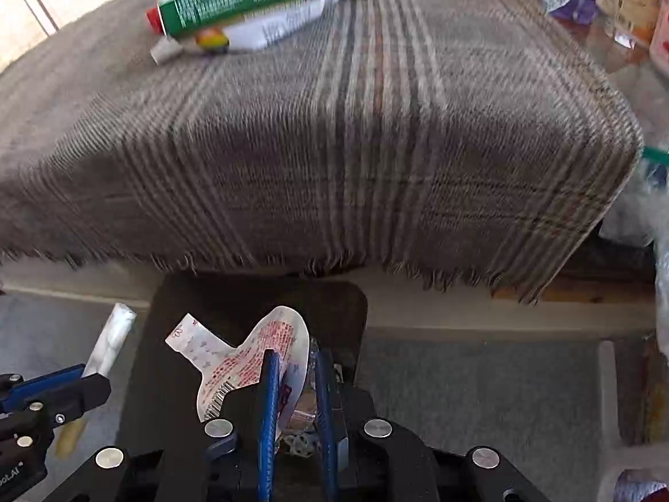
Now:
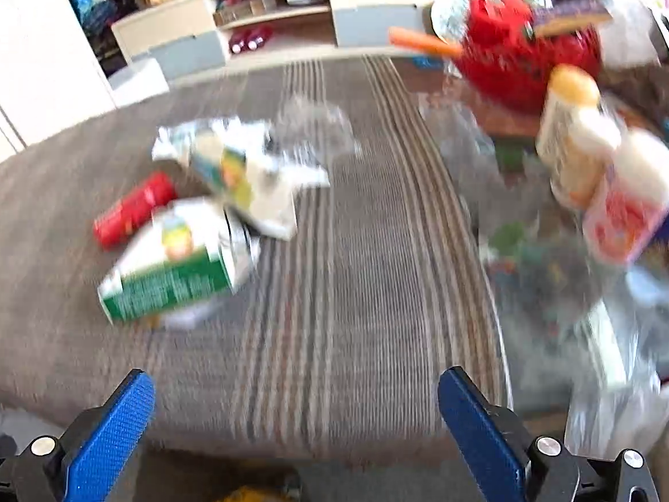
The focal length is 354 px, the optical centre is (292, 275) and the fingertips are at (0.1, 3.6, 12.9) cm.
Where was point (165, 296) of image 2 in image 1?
out of view
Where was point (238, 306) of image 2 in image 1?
[318, 32]
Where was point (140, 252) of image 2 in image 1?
out of view
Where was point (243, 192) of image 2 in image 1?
out of view
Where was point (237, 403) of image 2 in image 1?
[321, 87]
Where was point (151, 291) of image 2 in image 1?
out of view
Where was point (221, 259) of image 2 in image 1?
out of view
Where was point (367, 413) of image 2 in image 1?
[490, 97]
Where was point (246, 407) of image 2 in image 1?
[334, 91]
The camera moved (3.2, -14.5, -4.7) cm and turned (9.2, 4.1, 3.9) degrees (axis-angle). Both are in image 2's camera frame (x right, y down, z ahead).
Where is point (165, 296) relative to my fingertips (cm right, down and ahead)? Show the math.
In image 1: out of view, so can't triangulate
Depth ≈ 22.3 cm
Right of the camera ≈ -8.4 cm
Down from the camera ≈ 1.4 cm
Offset = (right, down, depth) − fingertips = (-8.4, 1.4, 22.3) − (0.1, 3.6, 12.9) = (-8.5, -2.2, 9.4) cm
Between the fingers? no
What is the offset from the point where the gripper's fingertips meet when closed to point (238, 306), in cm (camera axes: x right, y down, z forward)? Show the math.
In image 1: (318, 32)
Lens distortion: too large to triangulate
Depth ≈ 25.4 cm
Right of the camera = (x − centre x) × depth / focal length = (238 − 292) × 25.4 / 354 = -3.9 cm
Down from the camera = (y − centre y) × depth / focal length = (306 − 275) × 25.4 / 354 = 2.2 cm
Offset = (right, down, depth) − fingertips = (-3.9, 2.2, 25.4) − (0.1, 3.6, 12.9) = (-4.0, -1.4, 12.5) cm
Between the fingers? no
